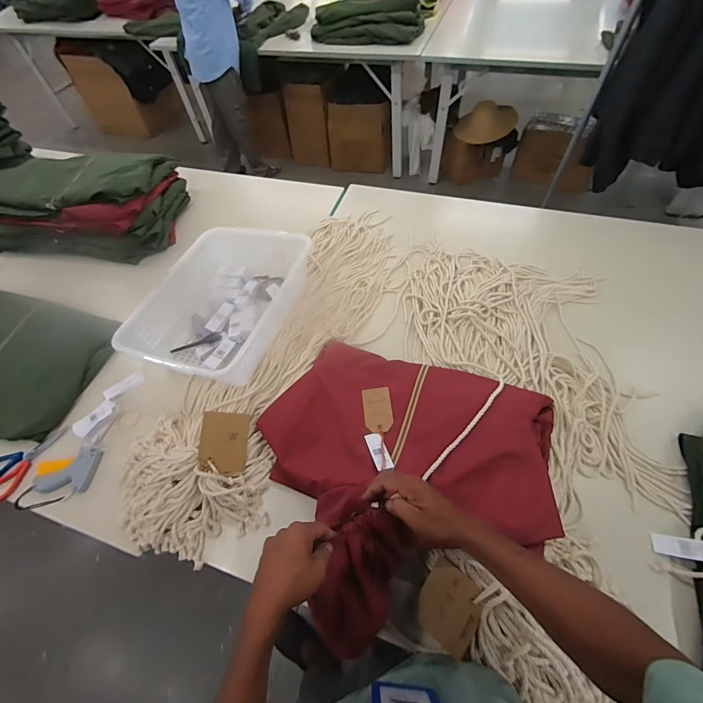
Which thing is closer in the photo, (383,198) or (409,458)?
(409,458)

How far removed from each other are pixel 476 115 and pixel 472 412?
89.73 inches

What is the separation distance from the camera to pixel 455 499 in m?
0.57

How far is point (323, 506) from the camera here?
24.47 inches

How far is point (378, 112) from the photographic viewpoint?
7.390 ft

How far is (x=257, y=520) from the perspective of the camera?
663 millimetres

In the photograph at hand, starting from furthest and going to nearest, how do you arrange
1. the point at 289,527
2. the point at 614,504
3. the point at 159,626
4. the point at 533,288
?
the point at 159,626 → the point at 533,288 → the point at 614,504 → the point at 289,527

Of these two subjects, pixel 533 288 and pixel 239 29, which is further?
pixel 239 29

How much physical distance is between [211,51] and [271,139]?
581 mm

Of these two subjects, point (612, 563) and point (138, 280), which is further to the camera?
point (138, 280)

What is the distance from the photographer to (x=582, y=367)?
80.4cm

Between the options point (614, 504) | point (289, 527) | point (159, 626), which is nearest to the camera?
point (289, 527)

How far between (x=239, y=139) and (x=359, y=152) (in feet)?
2.64

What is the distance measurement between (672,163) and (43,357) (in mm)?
1817

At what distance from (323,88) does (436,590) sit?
2686 millimetres

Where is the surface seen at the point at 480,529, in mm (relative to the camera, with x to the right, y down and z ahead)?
(167, 231, 455)

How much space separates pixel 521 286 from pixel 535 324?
139 millimetres

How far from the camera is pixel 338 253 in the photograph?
3.306 feet

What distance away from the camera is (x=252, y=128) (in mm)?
2327

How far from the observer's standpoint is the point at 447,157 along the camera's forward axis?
236.9 cm

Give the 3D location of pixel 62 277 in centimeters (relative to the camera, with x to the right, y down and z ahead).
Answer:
(-97.1, -24.9, 118.0)

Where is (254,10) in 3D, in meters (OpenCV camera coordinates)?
(-0.573, -2.016, 2.080)

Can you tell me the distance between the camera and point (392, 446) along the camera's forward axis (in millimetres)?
688
